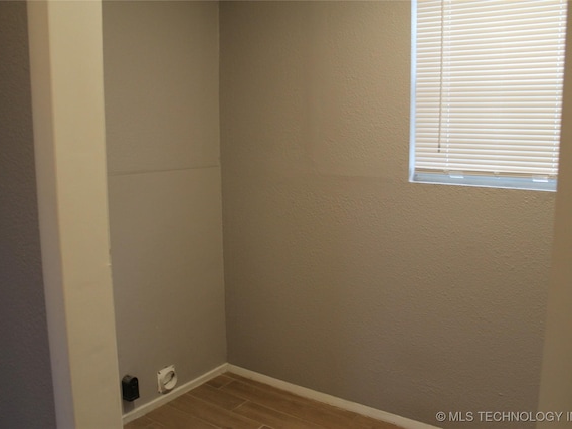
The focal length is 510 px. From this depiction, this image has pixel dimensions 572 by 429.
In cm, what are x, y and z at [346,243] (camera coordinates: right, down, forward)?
(31, 15, 258)

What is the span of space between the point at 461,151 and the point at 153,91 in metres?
1.51

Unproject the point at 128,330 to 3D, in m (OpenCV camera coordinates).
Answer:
(-0.77, 0.57, 2.52)

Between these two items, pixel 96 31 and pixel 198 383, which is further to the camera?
pixel 198 383

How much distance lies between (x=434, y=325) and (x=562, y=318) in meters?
1.98

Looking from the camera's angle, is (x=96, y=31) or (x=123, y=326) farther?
(x=123, y=326)

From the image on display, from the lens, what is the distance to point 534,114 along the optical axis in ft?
6.74

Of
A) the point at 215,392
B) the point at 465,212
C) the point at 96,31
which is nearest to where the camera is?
the point at 96,31

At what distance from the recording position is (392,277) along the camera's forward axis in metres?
2.46

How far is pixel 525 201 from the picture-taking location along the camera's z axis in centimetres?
209

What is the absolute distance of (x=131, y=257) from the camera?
2502mm

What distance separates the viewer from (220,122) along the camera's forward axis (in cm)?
295

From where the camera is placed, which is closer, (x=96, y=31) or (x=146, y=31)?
(x=96, y=31)

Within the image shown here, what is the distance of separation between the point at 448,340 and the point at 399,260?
0.43 meters

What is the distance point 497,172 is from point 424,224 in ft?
1.28

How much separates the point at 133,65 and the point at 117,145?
0.39 metres

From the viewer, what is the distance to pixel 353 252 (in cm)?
257

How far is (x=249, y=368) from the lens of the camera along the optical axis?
3051 millimetres

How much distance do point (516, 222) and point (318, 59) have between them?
4.02ft

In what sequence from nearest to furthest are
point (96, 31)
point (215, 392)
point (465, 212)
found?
point (96, 31) < point (465, 212) < point (215, 392)

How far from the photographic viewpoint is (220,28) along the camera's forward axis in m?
2.89

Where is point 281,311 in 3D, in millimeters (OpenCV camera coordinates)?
(-22, 548, 2865)

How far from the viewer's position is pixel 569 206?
18.7 inches
